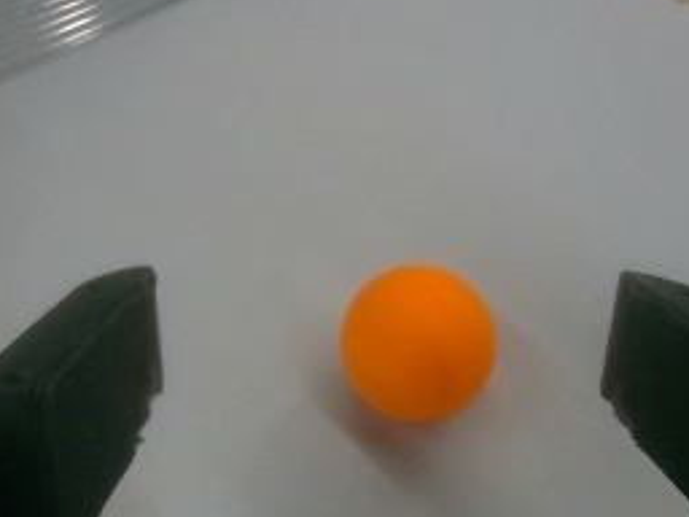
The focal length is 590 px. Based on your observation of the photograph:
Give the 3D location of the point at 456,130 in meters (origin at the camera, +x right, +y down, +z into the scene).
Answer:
(0.045, -0.052, 0.240)

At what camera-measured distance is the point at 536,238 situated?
20.4 cm

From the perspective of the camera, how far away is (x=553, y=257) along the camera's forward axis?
0.199m

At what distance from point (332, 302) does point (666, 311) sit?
0.118 metres

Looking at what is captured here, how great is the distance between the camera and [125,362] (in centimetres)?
8.0

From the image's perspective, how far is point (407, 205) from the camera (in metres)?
0.215

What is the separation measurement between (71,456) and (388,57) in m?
0.242

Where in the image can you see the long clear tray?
[12,22]

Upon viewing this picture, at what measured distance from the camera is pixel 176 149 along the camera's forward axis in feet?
0.780

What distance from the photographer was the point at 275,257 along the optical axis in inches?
7.94

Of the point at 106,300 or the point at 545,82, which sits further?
the point at 545,82

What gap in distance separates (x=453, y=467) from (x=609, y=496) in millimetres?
40

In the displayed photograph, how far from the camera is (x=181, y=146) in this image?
23.8 centimetres

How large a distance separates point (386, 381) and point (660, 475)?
7.8 centimetres

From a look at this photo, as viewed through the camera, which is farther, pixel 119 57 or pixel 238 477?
pixel 119 57

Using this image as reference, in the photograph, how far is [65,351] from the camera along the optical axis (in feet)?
0.224

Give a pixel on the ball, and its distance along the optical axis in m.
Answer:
[418,340], 0.141 m

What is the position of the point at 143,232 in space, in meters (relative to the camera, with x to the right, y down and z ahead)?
(-0.073, -0.009, 0.210)

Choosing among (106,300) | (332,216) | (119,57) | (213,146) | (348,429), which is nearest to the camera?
(106,300)
